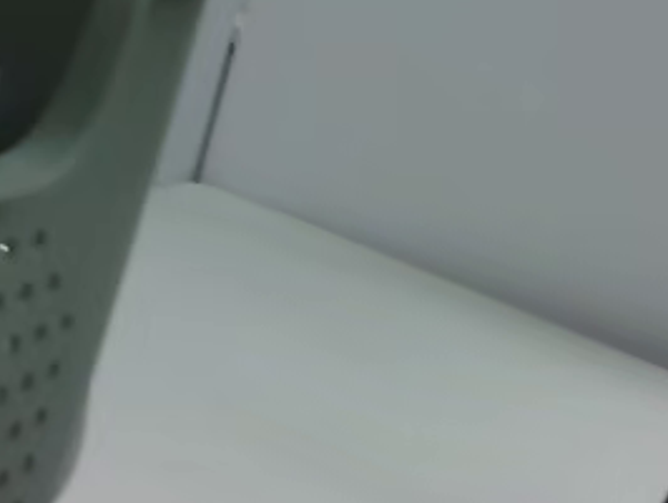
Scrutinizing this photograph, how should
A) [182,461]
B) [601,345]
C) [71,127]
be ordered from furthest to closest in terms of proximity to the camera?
[601,345] → [182,461] → [71,127]

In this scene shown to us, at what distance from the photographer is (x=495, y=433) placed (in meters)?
0.654

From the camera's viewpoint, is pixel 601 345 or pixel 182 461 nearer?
pixel 182 461

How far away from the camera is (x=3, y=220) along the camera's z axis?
0.806ft

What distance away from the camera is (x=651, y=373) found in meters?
0.813

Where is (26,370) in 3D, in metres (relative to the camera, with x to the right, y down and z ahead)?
(-0.056, 0.022, 0.278)

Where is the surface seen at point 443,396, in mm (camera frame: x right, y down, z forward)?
(47, 63, 680)

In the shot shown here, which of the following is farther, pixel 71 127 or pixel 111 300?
pixel 111 300

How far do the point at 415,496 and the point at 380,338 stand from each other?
173 mm

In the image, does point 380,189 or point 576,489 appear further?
point 380,189

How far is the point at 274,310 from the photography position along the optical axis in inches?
28.35

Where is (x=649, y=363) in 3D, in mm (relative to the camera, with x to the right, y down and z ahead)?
(165, 58, 827)

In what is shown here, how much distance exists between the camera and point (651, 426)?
2.392ft

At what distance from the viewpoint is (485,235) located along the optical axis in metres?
0.869

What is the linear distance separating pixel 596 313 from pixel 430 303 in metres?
0.106

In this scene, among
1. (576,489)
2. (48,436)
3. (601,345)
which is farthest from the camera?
(601,345)

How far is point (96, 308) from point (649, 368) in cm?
56.1

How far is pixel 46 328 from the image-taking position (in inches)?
10.97

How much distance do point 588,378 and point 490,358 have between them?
5.3 centimetres

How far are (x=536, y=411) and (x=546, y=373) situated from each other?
0.199 feet

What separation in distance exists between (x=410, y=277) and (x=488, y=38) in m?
0.139

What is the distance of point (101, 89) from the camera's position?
0.246m

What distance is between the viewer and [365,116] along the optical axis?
874 mm
